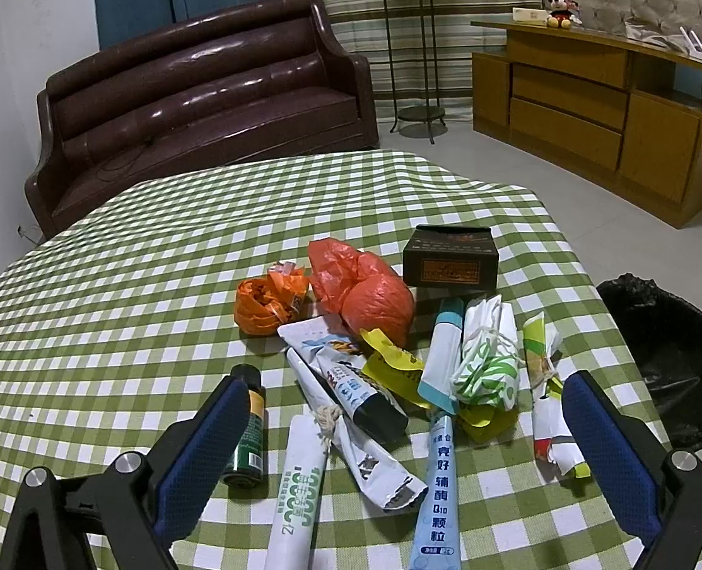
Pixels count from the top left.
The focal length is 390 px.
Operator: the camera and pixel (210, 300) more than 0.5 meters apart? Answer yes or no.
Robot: no
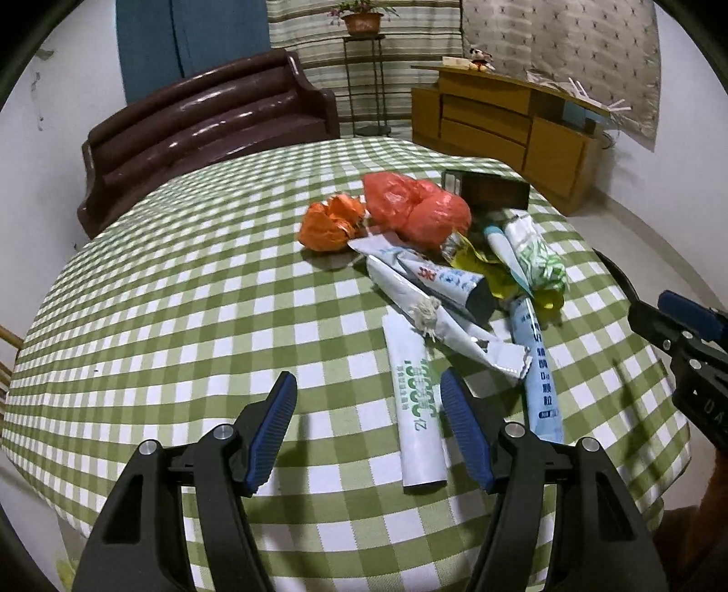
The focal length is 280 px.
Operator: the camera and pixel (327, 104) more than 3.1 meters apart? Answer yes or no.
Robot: no
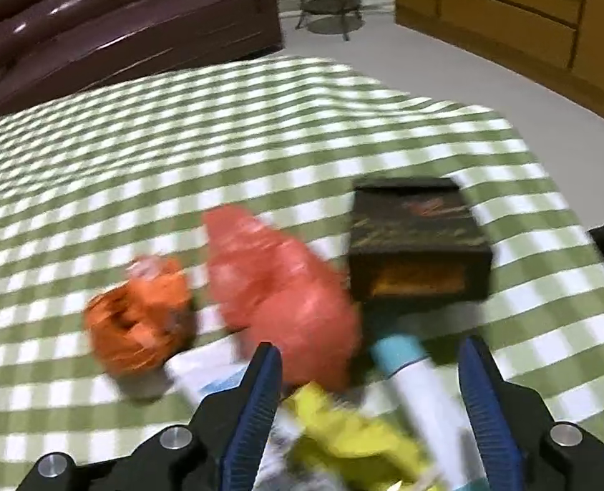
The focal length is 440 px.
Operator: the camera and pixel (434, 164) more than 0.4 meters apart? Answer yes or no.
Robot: no
